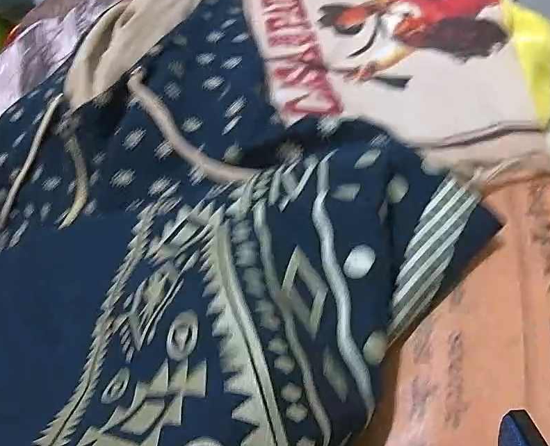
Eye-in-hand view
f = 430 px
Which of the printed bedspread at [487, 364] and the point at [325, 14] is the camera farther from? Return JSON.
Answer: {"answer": "point at [325, 14]"}
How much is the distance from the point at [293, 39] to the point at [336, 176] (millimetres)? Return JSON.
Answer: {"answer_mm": 214}
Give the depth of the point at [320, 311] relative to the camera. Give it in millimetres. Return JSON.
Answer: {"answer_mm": 124}
